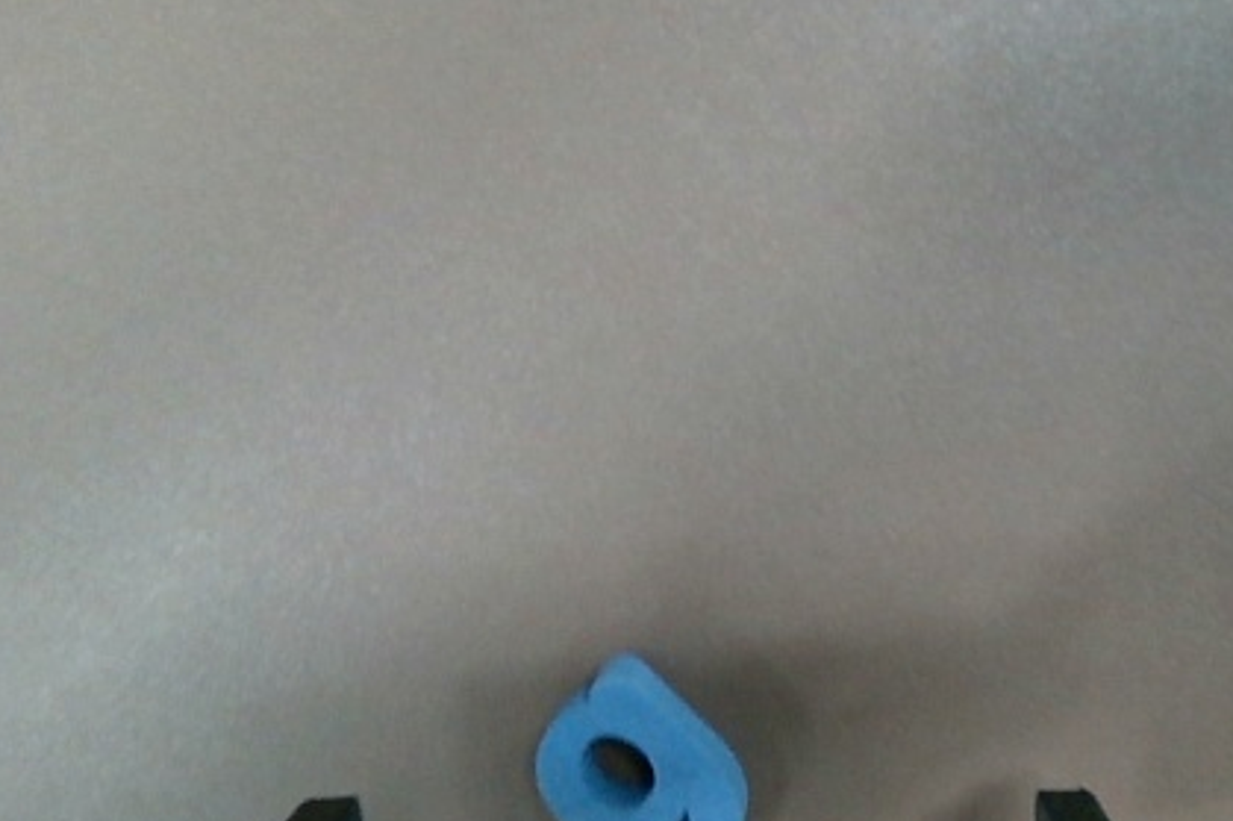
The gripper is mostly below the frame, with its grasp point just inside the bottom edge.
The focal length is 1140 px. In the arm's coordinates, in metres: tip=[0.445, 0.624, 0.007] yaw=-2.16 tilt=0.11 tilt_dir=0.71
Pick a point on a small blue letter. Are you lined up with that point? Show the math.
Small blue letter: at (642, 778)
Going straight down, the gripper lands at: (702, 810)
Offset right in the picture ≈ -0.010 m
Offset up in the picture ≈ 0.002 m
Picture right, in the arm's axes = (cos(yaw), sin(yaw)) = (cos(-2.16), sin(-2.16)) = (-0.556, -0.831)
Picture up, in the arm's axes = (-sin(yaw), cos(yaw)) = (0.831, -0.556)
Move = offset right * picture right + offset up * picture up = -0.010 * (-0.556, -0.831) + 0.002 * (0.831, -0.556) = (0.007, 0.007) m
Target = tip + move = (0.445, 0.624) + (0.007, 0.007) = (0.452, 0.631) m
Length of the move = sqrt(0.007^2 + 0.007^2) = 0.010 m
Lined up (within 0.02 m)? 0.010 < 0.02, so yes
